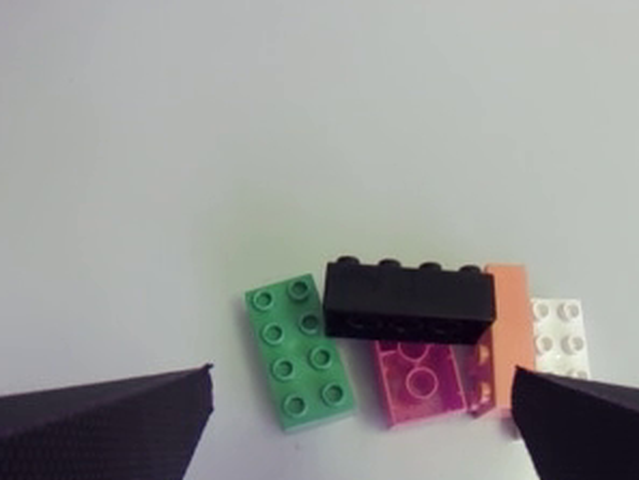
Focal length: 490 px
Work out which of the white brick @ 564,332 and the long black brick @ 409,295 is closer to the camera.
the long black brick
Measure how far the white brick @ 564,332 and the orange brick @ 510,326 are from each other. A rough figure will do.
34mm
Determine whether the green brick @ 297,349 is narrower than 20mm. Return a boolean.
false
